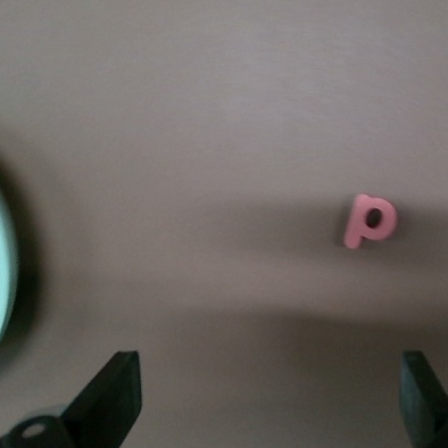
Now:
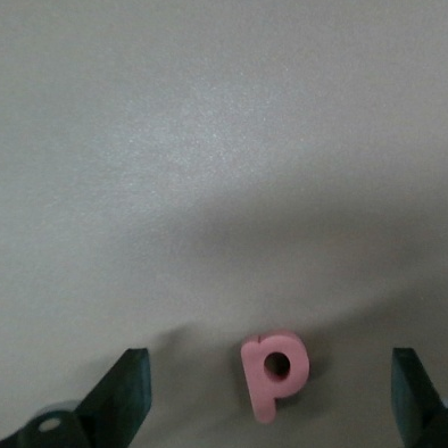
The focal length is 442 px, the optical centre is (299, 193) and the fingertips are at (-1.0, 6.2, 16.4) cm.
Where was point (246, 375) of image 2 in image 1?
[351, 213]
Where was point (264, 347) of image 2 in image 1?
[371, 202]
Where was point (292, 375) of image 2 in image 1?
[382, 228]
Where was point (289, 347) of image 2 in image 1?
[387, 210]
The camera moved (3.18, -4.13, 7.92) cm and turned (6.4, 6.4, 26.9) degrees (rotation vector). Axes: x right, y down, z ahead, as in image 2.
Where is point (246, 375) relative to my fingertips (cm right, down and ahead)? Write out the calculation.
Same point in image 1: (351, 213)
Lens distortion: small
Without the rotation = (351, 213) rotated by (-6.4, -6.4, -26.9) degrees = (318, 246)
Shift in y = 246 − 375 = -129 px
Pixels from centre = 246 − 193 = 53 px
Depth = (focal length × move down − pixels from centre × move ahead) ÷ shift = (442 × (-4.13) − 53 × 7.92) ÷ (-129) = (-1825.46 − 419.76) ÷ (-129) = -2245.22 ÷ (-129) = 17.4 cm
Right of the camera = (x − centre x) × depth ÷ focal length = (246 − 299) × 17.4 ÷ 442 = -2.1 cm
Down from the camera = (y − centre y) × depth ÷ focal length = (375 − 193) × 17.4 ÷ 442 = 7.2 cm
From the fingertips = (right, down, depth) − fingertips = (-2.1, 7.2, 17.4) − (-1.0, 6.2, 16.4) = (-1.1, 1.0, 1.0) cm
If I closed now, would that point be between the fingertips? maybe
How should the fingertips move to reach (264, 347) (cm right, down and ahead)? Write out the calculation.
Same point in image 1: (371, 202)
Lens distortion: small
Without the rotation = (371, 202) rotated by (-6.4, -6.4, -26.9) degrees = (331, 227)
Shift in y = 227 − 347 = -120 px
Pixels from centre = 227 − 193 = 34 px
Depth = (focal length × move down − pixels from centre × move ahead) ÷ shift = (442 × (-4.13) − 34 × 7.92) ÷ (-120) = (-1825.46 − 269.28) ÷ (-120) = -2094.74 ÷ (-120) = 17.5 cm
Right of the camera = (x − centre x) × depth ÷ focal length = (264 − 299) × 17.5 ÷ 442 = -1.4 cm
Down from the camera = (y − centre y) × depth ÷ focal length = (347 − 193) × 17.5 ÷ 442 = 6.1 cm
From the fingertips = (right, down, depth) − fingertips = (-1.4, 6.1, 17.5) − (-1.0, 6.2, 16.4) = (-0.4, -0.1, 1.1) cm
If I closed now, would that point be between the fingertips? maybe
